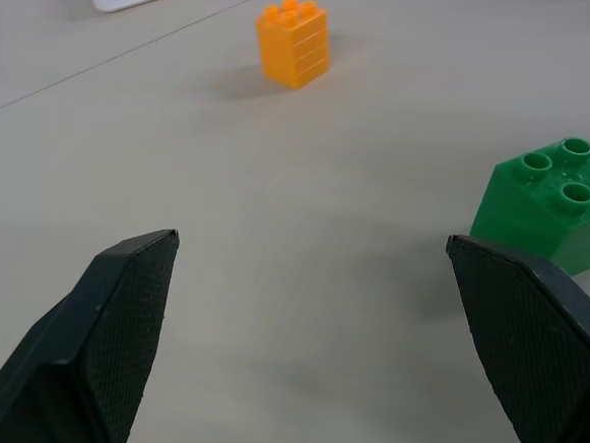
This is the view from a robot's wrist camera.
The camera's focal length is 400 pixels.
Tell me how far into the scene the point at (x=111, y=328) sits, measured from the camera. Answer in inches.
2.5 in
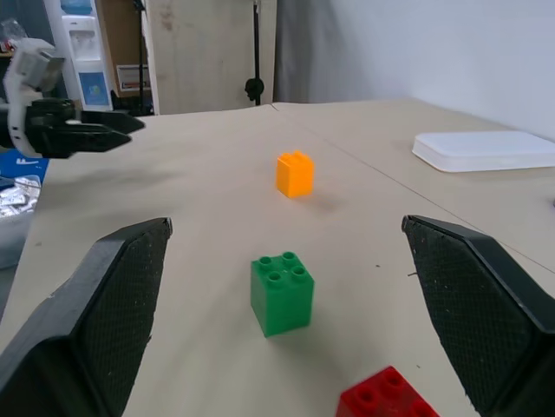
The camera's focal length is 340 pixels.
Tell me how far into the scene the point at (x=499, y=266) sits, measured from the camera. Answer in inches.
2.7 in
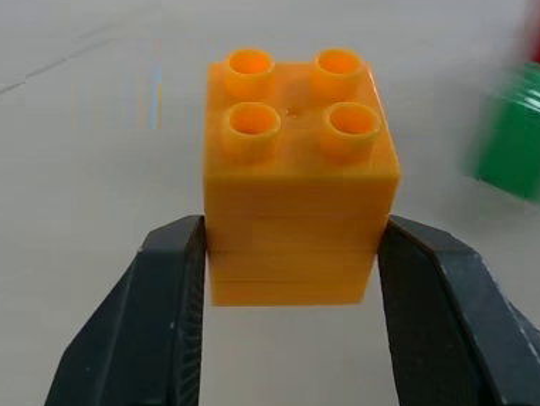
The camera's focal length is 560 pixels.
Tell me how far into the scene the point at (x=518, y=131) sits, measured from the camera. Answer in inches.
8.3 in
